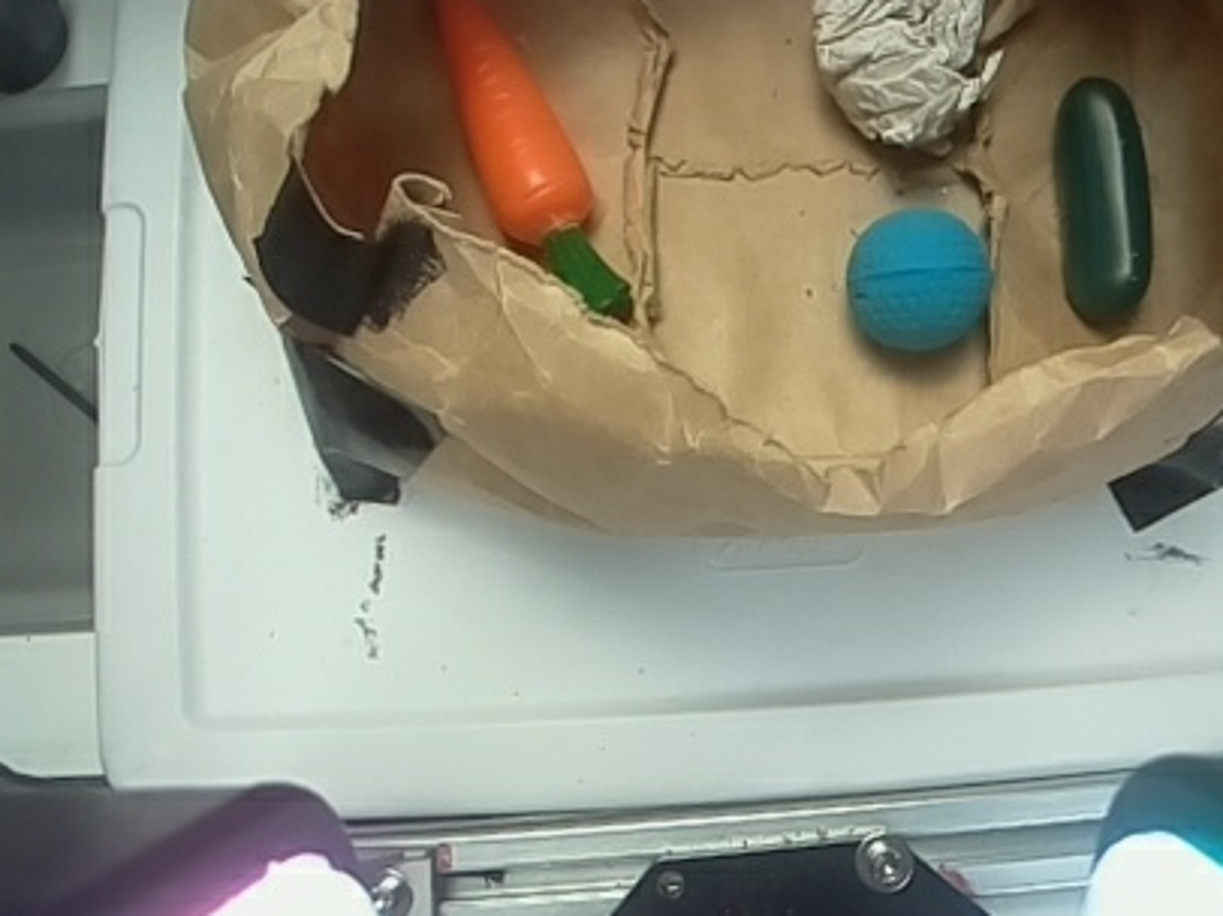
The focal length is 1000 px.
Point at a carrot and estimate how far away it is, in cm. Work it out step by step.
Pixel: (516, 134)
Endpoints: (473, 167), (565, 130)
Size in pixels = sqrt((565 - 473)^2 + (167 - 130)^2) = 99 px
True size ≈ 2.9 cm
Distance = focal length * true size / size in pixels = 1000 * 2.9 / 99 = 29.3 cm
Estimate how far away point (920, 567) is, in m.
0.291
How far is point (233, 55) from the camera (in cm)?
20.2
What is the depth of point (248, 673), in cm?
29.0
